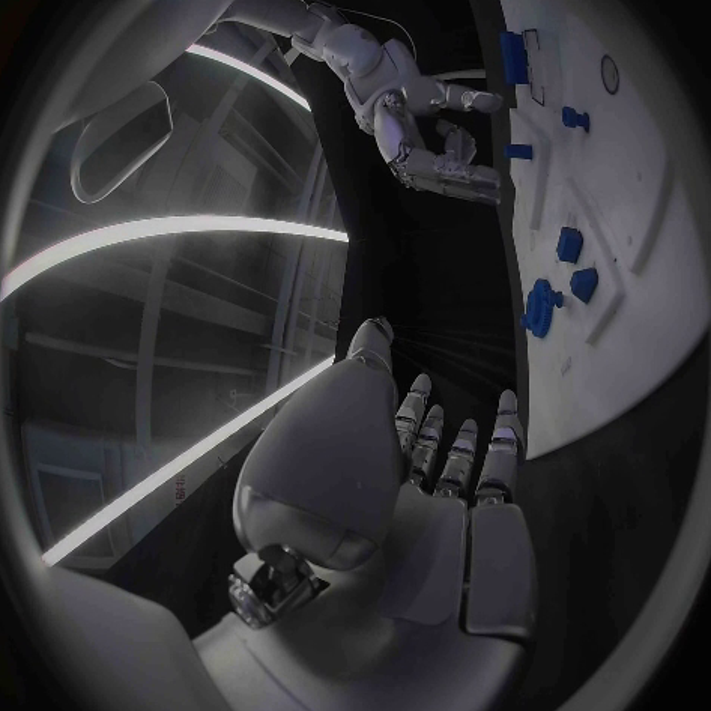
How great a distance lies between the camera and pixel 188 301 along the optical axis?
1.518 meters

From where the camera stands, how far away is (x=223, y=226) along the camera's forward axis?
118.8cm

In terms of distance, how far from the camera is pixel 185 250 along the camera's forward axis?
1.513 meters

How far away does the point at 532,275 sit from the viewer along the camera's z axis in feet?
0.704

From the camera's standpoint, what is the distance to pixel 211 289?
184.2 centimetres

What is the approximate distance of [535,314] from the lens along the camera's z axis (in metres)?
0.181

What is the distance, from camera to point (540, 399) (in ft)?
0.592
